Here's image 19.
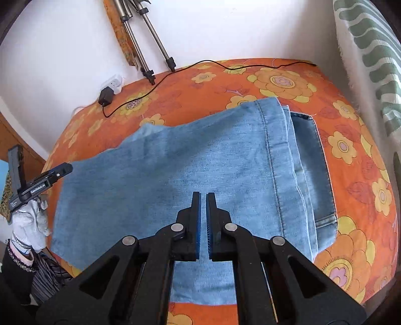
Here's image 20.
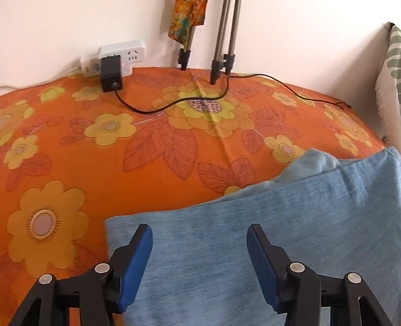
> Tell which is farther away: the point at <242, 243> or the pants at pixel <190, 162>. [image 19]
The pants at pixel <190, 162>
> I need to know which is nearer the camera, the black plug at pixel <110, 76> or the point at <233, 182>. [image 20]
The point at <233, 182>
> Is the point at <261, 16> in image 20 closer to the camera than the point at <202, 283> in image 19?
No
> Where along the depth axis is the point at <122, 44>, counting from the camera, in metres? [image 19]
0.360 metres
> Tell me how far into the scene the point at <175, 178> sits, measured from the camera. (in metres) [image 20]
0.200 metres
